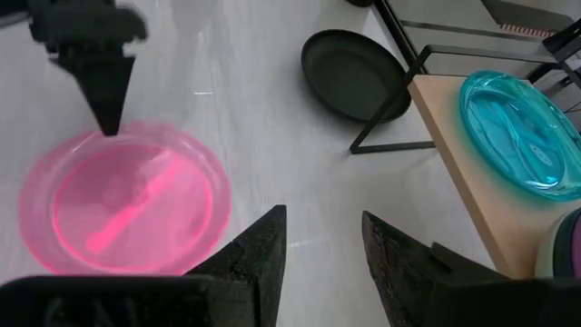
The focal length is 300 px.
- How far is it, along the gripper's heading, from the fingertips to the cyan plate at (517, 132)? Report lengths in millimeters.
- ~200 mm
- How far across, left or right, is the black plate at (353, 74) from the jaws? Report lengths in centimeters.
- right: 9.1 cm
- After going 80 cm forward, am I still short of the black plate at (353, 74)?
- no
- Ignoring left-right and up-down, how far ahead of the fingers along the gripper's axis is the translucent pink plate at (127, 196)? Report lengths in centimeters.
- ~17.9 cm
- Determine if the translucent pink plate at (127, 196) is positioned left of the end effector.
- yes
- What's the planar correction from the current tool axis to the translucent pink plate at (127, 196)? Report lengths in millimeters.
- left: 183 mm / down: 83 mm
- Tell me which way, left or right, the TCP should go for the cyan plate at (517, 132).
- right
